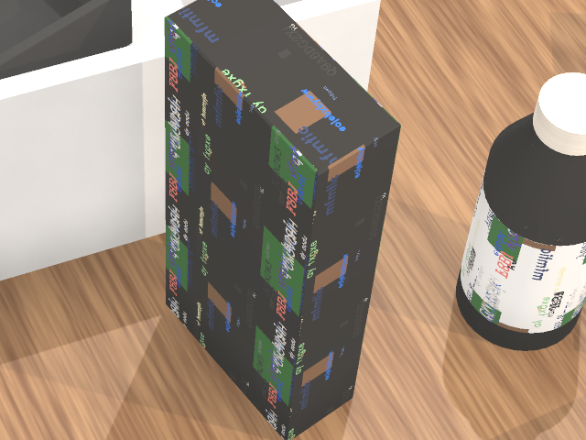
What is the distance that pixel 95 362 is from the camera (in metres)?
0.716

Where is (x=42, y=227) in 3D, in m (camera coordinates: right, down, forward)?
(-0.106, 0.003, 0.717)

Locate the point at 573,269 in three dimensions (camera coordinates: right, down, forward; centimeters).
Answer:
(11.3, 2.0, 68.3)

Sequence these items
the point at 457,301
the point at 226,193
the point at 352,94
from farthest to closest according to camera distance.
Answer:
the point at 457,301
the point at 226,193
the point at 352,94

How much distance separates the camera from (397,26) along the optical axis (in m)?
0.836

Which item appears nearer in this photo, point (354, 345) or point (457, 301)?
point (354, 345)

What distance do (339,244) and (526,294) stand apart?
0.428 feet

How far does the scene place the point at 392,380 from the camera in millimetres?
719

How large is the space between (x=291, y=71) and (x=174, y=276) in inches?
6.37

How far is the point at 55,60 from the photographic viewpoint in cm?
77.9

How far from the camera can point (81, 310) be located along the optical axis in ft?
2.396

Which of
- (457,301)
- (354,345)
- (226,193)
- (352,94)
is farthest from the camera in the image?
(457,301)

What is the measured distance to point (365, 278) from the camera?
632 millimetres

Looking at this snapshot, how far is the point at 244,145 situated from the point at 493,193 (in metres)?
0.128

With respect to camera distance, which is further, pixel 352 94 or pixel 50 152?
pixel 50 152

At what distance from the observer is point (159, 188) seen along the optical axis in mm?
728

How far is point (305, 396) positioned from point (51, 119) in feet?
0.487

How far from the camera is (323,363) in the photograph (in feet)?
2.177

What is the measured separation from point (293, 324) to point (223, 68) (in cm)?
10.9

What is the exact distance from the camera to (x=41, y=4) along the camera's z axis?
822mm

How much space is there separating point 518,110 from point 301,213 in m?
0.264

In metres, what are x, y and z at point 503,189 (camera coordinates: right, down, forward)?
(0.082, -0.012, 0.661)

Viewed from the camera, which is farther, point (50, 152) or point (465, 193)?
point (465, 193)
